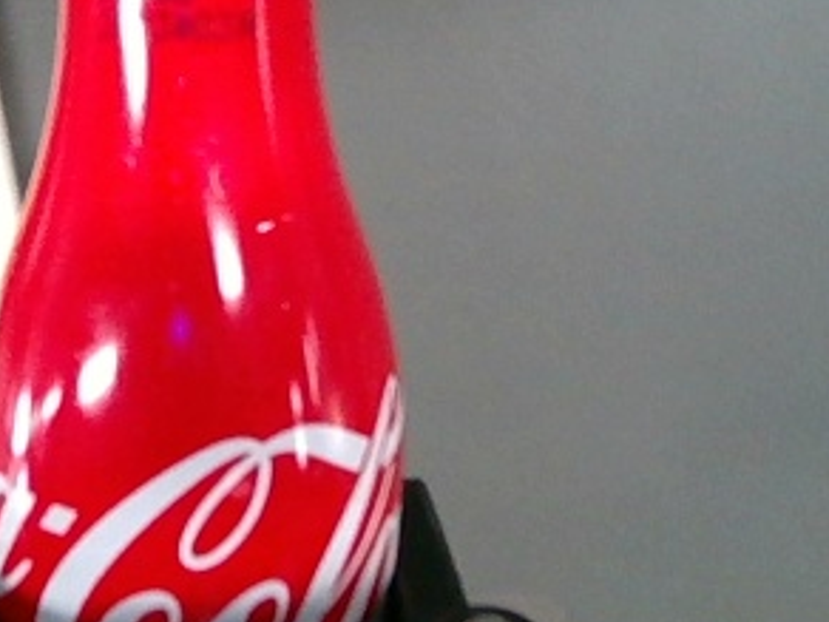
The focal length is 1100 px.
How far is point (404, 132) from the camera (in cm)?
48.3
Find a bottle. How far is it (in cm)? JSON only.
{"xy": [194, 418], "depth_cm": 10.8}
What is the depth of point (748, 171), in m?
0.476
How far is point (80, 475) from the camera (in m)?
0.110
